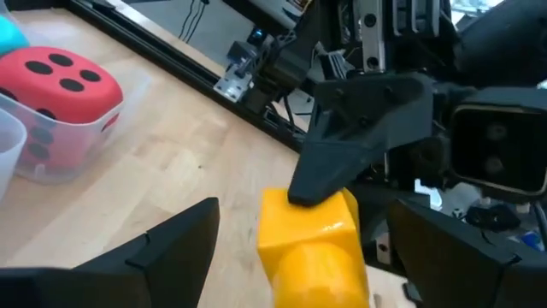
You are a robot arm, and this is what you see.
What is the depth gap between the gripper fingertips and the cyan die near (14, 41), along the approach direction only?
Around 15.2 centimetres to go.
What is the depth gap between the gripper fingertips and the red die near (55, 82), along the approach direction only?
Around 13.0 centimetres to go.
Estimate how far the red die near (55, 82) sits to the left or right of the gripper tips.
Roughly 18.7 centimetres to the left for the red die near (55, 82).
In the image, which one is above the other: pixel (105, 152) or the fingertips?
Pixel (105, 152) appears above the fingertips in the image.
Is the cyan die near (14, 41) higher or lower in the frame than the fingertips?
In the frame, the cyan die near (14, 41) appears higher than the fingertips.
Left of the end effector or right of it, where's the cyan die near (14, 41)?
Left, as far as I can tell.
